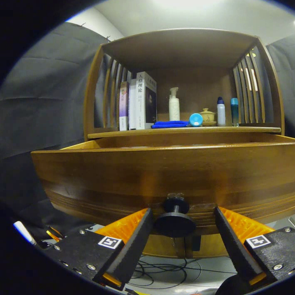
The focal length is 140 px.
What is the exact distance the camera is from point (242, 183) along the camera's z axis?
0.110 m

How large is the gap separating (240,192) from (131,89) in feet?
1.698

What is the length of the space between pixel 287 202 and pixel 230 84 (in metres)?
0.648

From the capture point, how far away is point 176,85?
0.589m

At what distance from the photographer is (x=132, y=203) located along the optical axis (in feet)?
0.488

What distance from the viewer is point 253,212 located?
112 millimetres

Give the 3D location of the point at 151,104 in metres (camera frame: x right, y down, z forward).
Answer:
(0.009, -0.206, 0.547)

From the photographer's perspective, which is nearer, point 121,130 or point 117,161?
point 117,161

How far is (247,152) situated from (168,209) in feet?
0.345

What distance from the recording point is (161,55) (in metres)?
0.447

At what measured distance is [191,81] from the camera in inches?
22.29

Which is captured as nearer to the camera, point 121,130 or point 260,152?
point 260,152

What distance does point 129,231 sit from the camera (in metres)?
0.094

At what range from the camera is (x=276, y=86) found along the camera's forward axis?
196 mm

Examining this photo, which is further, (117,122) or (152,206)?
(117,122)

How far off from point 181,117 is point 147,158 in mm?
533

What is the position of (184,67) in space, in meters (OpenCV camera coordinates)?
(0.154, -0.465, 0.555)
